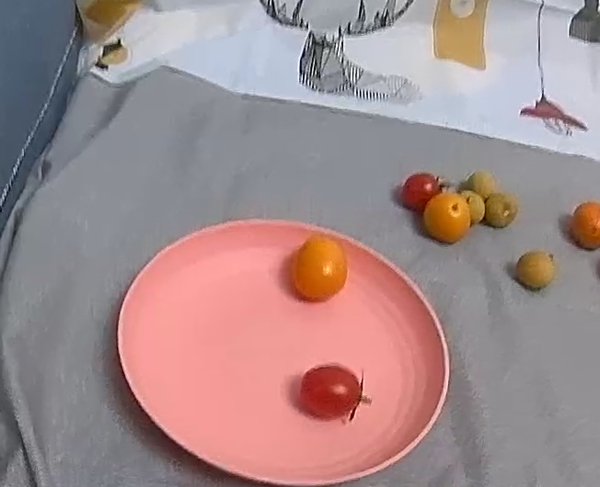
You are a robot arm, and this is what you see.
Prompt: Say which is more distant from the camera: the spot at <198, 180> or the spot at <302, 47>.
a. the spot at <198, 180> b. the spot at <302, 47>
Response: b

Prompt: Quick one: depth of the spot at <451, 390>?
a. 24.1 centimeters b. 41.5 centimeters
Response: b

Prompt: Figure out whether the spot at <325, 384> or the spot at <336, 53> is nearer the camera.
a. the spot at <325, 384> b. the spot at <336, 53>
Response: a

